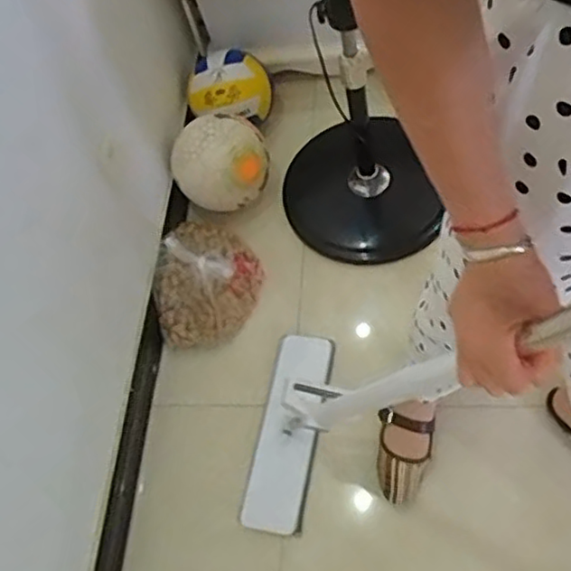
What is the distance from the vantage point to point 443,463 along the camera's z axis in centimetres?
113.8

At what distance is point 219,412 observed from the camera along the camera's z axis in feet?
4.16

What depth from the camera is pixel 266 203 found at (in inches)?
57.43

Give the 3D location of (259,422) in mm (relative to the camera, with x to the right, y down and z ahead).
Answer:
(-47, 256, 1243)

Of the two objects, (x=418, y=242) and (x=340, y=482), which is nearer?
(x=340, y=482)

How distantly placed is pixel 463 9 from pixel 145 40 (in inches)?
42.80

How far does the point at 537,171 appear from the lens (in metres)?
0.47

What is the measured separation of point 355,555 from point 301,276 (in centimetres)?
53.7

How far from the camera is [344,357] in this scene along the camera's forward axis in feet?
4.18

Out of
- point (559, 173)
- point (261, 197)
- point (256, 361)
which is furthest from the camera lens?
point (261, 197)

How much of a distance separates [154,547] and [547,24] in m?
1.06

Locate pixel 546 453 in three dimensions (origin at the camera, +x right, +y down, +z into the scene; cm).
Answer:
(45.1, 28.9, 112.2)

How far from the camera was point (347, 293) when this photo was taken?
52.64 inches

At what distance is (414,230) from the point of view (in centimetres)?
144.3

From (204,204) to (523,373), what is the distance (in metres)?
1.03

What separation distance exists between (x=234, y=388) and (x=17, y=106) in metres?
0.64

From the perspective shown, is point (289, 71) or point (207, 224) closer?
point (207, 224)

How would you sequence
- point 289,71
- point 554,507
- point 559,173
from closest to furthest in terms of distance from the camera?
point 559,173 → point 554,507 → point 289,71

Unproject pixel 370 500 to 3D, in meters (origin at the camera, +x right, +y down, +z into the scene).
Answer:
(0.149, 0.371, 1.148)

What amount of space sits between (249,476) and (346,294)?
0.40 m

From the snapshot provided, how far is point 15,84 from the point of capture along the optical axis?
3.482 feet

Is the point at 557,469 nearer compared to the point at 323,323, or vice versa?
the point at 557,469

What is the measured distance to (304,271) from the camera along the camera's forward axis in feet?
4.49
